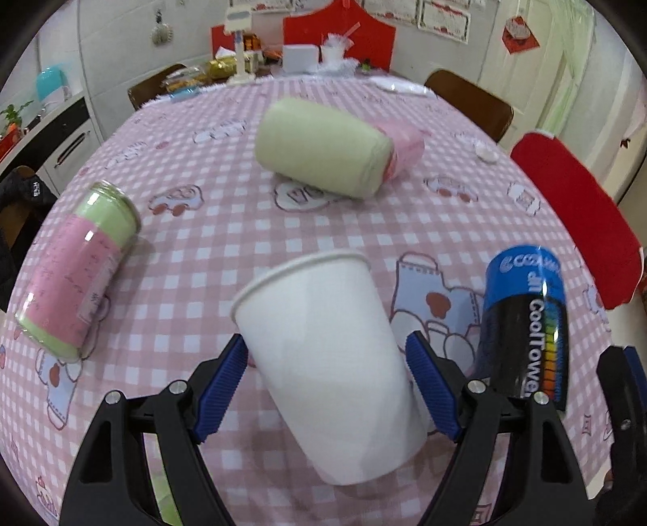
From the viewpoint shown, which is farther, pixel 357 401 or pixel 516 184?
pixel 516 184

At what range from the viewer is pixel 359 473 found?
73 millimetres

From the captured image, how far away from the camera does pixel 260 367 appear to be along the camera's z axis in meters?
0.093

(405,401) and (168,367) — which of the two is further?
(168,367)

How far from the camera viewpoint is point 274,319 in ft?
0.289

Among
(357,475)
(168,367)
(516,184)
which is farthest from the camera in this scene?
(516,184)

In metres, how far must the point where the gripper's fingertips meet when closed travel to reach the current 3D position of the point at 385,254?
0.088

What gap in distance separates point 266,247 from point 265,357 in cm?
11.0

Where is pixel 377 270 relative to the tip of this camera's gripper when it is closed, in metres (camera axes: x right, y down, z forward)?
(0.038, -0.035, 0.049)

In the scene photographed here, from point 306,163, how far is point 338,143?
0.031 meters

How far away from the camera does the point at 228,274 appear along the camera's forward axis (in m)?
0.169

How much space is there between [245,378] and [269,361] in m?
0.057

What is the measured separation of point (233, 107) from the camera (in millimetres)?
360

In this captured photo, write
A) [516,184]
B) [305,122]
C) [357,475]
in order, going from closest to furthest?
[357,475]
[305,122]
[516,184]

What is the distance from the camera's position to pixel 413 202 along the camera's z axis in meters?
0.228

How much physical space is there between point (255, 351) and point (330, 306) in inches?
1.41

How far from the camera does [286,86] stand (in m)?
0.446

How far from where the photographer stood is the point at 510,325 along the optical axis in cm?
10.5

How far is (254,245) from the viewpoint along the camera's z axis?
0.185 m

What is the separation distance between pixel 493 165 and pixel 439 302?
304 millimetres

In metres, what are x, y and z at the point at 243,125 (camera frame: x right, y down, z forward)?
(-0.122, -0.215, 0.311)

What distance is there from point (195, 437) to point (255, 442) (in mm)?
69

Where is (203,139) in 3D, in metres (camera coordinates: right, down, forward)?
(-0.172, -0.184, 0.285)

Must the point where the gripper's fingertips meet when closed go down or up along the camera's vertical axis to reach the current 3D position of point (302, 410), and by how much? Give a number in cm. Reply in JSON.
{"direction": "down", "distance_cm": 1.8}

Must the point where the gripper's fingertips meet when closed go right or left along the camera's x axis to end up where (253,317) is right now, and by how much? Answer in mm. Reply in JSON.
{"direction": "left", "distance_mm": 28}

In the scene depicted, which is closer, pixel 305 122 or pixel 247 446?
pixel 247 446

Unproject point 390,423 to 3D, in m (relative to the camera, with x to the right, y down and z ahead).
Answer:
(0.024, 0.058, 0.079)
